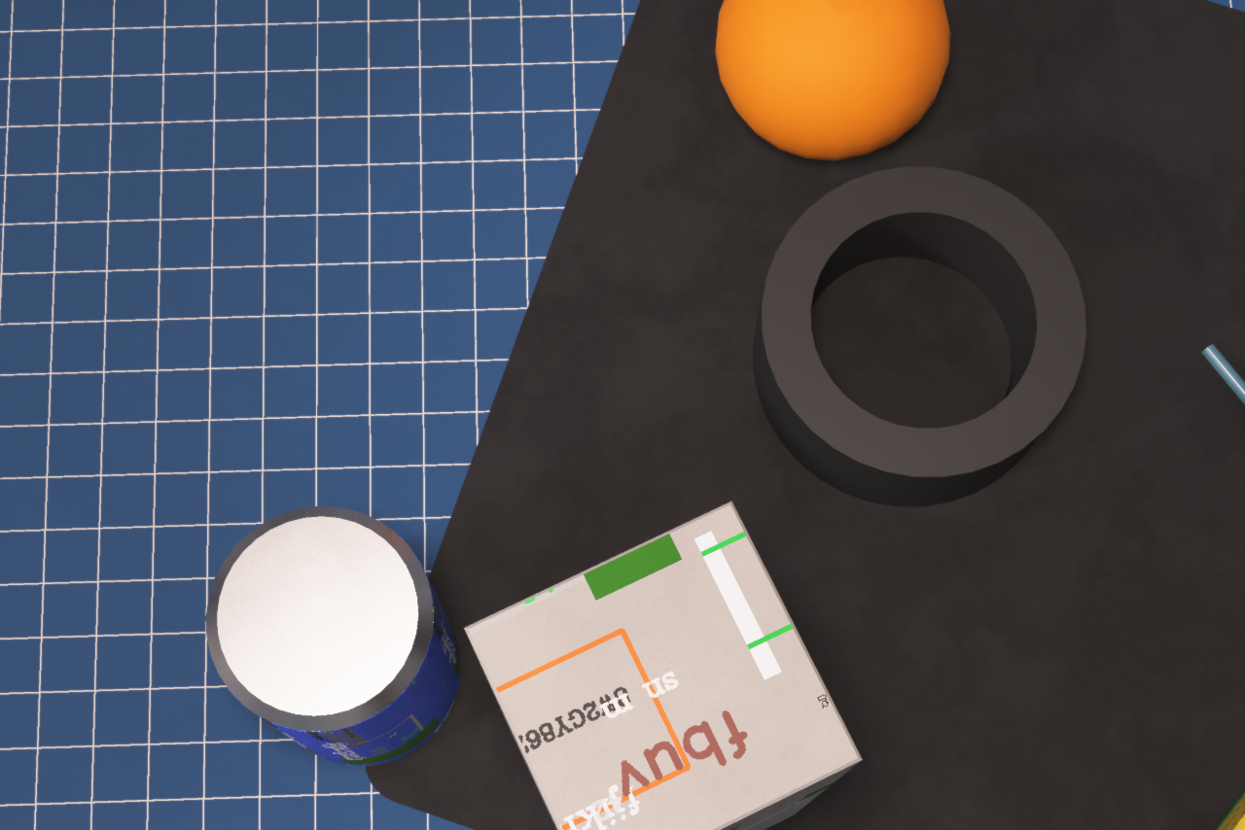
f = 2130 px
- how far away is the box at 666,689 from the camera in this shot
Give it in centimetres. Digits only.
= 52.3
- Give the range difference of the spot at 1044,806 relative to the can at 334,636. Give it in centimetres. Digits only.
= 10.9
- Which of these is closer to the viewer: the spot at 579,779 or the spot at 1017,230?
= spot at 579,779
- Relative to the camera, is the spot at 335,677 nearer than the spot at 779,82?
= yes
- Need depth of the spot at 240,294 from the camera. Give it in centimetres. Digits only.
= 76.8
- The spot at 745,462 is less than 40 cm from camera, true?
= no
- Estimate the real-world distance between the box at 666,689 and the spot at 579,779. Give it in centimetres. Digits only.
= 3.1
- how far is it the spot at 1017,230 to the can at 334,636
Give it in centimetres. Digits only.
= 27.4
